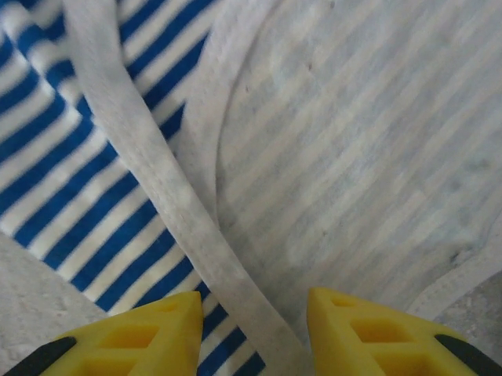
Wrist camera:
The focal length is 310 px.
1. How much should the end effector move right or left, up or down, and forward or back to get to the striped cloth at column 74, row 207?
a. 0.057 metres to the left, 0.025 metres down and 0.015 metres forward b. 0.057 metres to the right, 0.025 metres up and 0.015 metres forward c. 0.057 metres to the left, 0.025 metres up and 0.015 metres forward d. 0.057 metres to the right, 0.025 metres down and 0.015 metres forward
c
